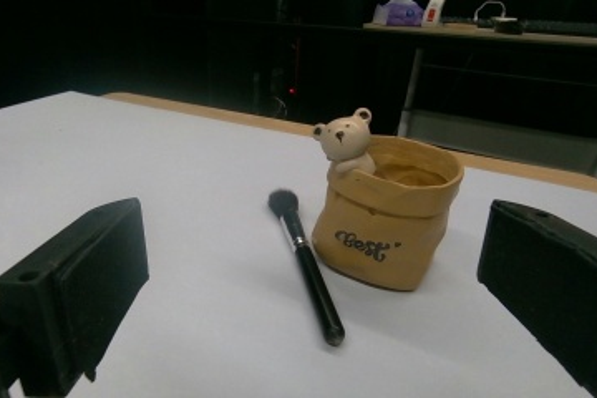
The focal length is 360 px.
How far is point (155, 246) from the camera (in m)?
0.269
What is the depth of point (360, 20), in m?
1.484
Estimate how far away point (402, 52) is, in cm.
167.1
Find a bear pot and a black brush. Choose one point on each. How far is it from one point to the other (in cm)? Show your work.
Bear pot: at (387, 216), depth ≈ 20.0 cm
Black brush: at (307, 264), depth ≈ 23.3 cm
Gap across the image ≈ 5.3 cm
Depth gap = 23.3 − 20.0 = 3.3 cm
Total distance = √(gap across the image² + depth gap²) = √(5.3² + 3.3²) = 6.2 cm
